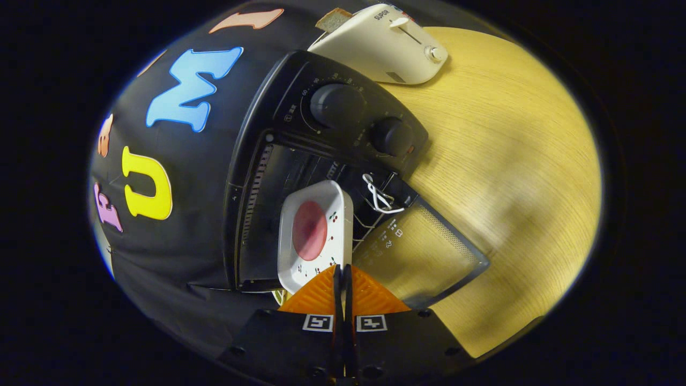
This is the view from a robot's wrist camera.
Q1. Estimate the camera's range to the surface at <432, 126>. Use m. Digits only.
A1. 0.196

Q2. what's the gap in depth from the surface at <358, 111> to the surface at <233, 229>
Use m. Digits only.
A2. 0.024

Q3. What's the extra depth of the surface at <345, 163> beyond the open oven at pixel <343, 134> in m? Digits only.
A3. 0.021

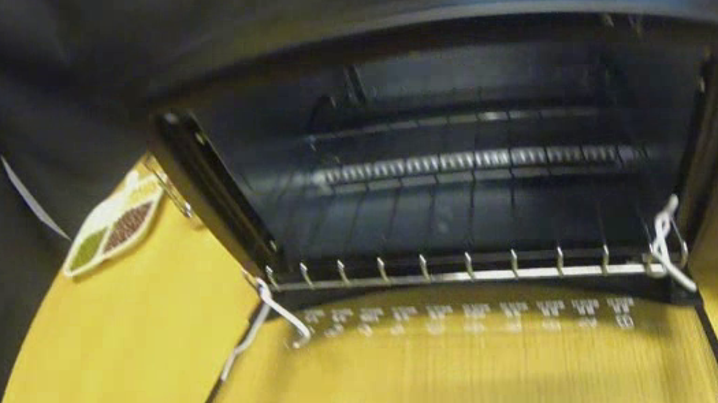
Q4. Estimate the camera's range to the small card at pixel <115, 226>. Use m. Digits only.
A4. 0.444

Q5. what's the gap in depth from the surface at <625, 358> to the surface at <222, 196>
Use m. Digits only.
A5. 0.053

Q6. What's the extra depth of the surface at <261, 306> beyond the surface at <631, 283> in m? Digits only.
A6. 0.083

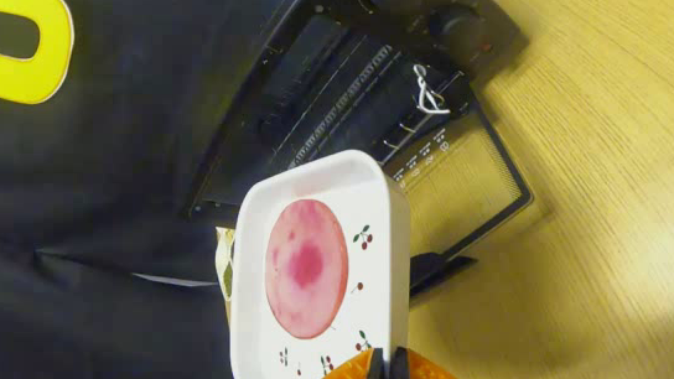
Q7. Estimate the camera's range to the surface at <146, 60>. Use m. Digits only.
A7. 0.610

Q8. what's the gap in depth from the surface at <647, 333> to the surface at <176, 94>
Use m. Digits only.
A8. 0.519

Q9. What's the extra depth of the surface at <242, 289> beyond the surface at <660, 372> in m? Digits only.
A9. 0.102

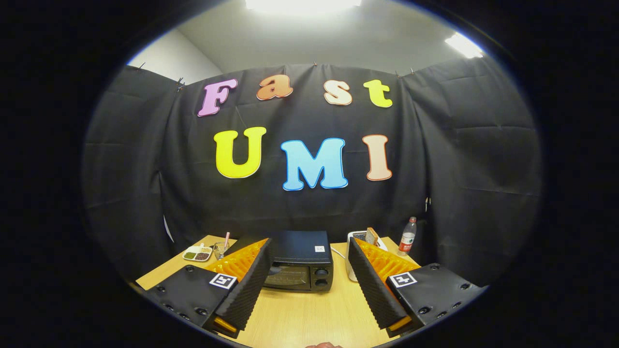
Q10. Estimate the camera's range to the surface at <365, 265>. Use m. Digits only.
A10. 0.091

